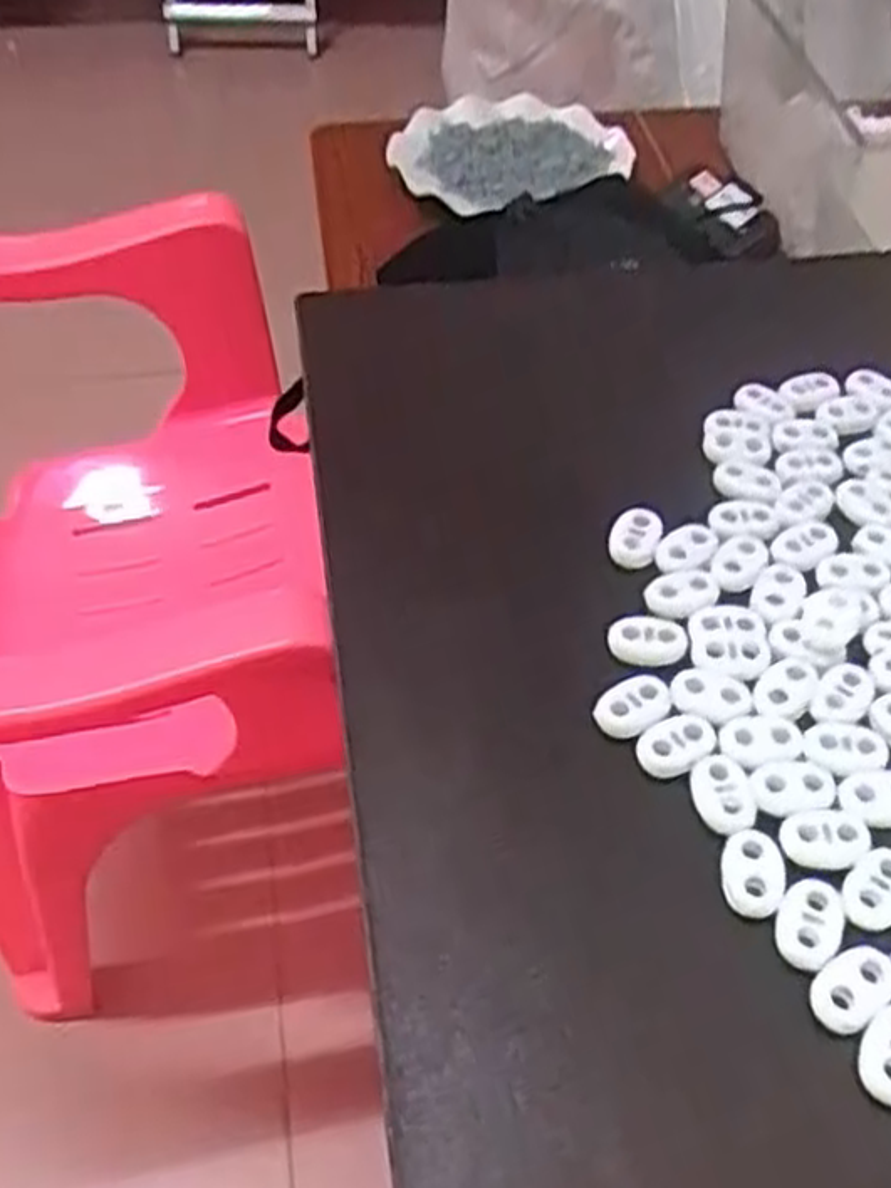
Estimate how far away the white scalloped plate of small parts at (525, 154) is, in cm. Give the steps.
Endpoints: (401, 179), (623, 129)
True span ~ 17.9 cm
Apparent span = sqrt((623 - 401)**2 + (179 - 129)**2) = 228 px
Focal length ~ 1180 px
Depth = focal length * true span / apparent span = 1180 * 17.9 / 228 = 92.6 cm
